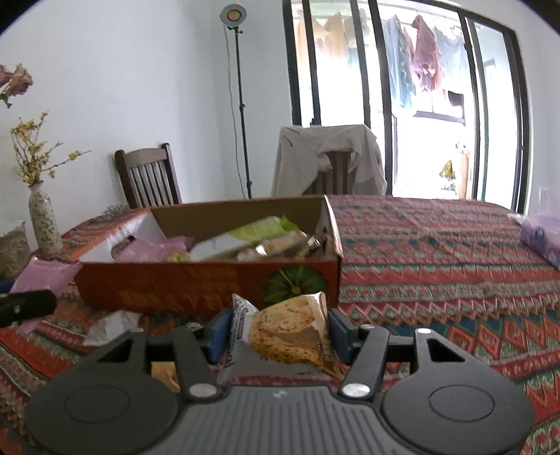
**Question:** From this vantage point, how far off is the patterned tablecloth @ (438, 273) in cm? Answer in a sentence.
**Answer:** It's roughly 30.1 cm from the lens.

**Question:** From this vantage point, how far off is the yellow-brown snack packet @ (291, 333) in cm? Answer in a sentence.
**Answer:** It's roughly 11.6 cm from the lens.

**Question:** From this vantage point, how far off is the spot at pixel (422, 105) in cm? Answer in a sentence.
**Answer:** It's roughly 280.2 cm from the lens.

**Question:** From this vantage point, how far off is the spot at pixel (375, 42) in cm? Answer in a sentence.
**Answer:** It's roughly 148.6 cm from the lens.

